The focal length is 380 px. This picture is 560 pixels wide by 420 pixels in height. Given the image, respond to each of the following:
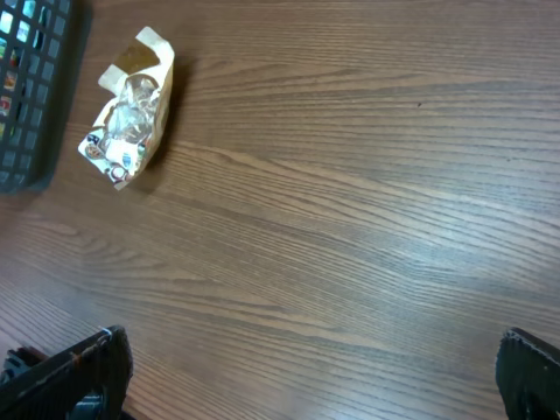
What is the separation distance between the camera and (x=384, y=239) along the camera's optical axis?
38.7 cm

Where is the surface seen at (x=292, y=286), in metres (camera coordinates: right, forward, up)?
(0.015, 0.430, -0.086)

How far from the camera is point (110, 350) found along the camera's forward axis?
0.296 ft

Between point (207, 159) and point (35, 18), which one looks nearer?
point (207, 159)

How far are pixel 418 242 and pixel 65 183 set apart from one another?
557 mm

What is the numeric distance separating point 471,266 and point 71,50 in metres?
0.67

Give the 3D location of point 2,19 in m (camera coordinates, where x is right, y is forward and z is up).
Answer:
(-0.368, 0.532, 0.255)

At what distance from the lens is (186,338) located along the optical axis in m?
0.49

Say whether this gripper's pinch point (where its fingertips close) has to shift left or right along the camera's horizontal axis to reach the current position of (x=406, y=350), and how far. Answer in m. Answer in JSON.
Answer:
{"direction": "right", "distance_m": 0.117}

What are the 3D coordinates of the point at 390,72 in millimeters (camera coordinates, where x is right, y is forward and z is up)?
(122, 406, 151)

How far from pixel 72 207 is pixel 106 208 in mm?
78

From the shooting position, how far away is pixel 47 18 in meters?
0.58

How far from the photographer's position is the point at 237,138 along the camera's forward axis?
1.608 ft

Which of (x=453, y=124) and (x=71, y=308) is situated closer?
(x=453, y=124)

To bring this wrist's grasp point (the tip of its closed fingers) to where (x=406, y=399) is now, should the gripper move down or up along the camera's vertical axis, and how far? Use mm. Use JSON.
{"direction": "down", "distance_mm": 150}

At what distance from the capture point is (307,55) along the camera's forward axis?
1.499 feet

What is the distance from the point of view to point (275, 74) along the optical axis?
1.560ft

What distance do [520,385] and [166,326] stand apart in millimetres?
484

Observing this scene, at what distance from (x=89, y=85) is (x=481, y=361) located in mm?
677

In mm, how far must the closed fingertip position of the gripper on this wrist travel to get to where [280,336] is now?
351

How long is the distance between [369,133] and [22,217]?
608 mm

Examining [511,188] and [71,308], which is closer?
[511,188]

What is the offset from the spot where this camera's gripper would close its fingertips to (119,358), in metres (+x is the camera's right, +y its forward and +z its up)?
(-0.046, 0.000, -0.002)

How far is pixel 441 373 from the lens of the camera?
1.135 feet

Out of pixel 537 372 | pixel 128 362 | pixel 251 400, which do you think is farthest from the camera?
pixel 251 400

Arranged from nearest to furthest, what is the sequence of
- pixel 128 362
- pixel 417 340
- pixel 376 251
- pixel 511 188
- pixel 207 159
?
pixel 128 362
pixel 511 188
pixel 417 340
pixel 376 251
pixel 207 159

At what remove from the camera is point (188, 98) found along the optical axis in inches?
21.19
